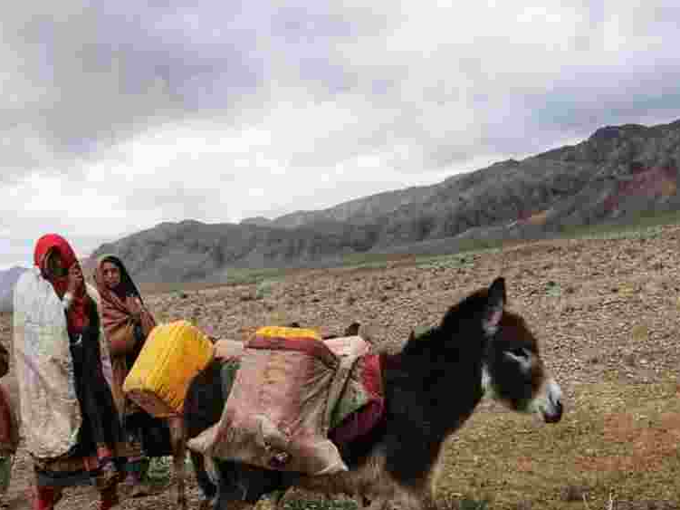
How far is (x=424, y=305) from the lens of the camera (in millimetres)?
23894

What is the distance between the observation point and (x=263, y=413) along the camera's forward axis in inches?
184

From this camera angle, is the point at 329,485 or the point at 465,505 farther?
the point at 465,505

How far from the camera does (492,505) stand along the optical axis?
6569mm

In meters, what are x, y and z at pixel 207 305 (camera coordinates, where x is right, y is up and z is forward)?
(-7.26, -2.81, 37.24)

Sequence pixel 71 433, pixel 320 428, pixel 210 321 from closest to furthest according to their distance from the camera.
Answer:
pixel 320 428 < pixel 71 433 < pixel 210 321

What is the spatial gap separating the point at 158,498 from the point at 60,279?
8.94 feet

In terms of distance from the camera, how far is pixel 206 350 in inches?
226

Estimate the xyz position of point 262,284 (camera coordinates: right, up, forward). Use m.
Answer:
(-5.79, -2.24, 50.20)

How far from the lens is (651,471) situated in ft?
23.1

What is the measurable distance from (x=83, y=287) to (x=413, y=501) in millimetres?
4101

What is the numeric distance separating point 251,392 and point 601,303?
623 inches

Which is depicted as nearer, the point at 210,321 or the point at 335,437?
the point at 335,437

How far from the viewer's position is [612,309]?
17600 mm

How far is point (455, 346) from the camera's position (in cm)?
503

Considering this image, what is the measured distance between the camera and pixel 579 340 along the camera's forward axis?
14864mm

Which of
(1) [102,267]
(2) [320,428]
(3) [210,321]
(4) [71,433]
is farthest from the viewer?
(3) [210,321]

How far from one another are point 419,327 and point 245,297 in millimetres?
20655

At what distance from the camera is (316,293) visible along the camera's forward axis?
35995 millimetres

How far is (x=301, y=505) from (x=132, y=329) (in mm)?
2725

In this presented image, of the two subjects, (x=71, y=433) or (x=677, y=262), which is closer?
(x=71, y=433)

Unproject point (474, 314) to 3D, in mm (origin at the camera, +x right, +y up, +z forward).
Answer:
(1034, -462, 5054)

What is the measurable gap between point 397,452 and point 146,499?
409cm
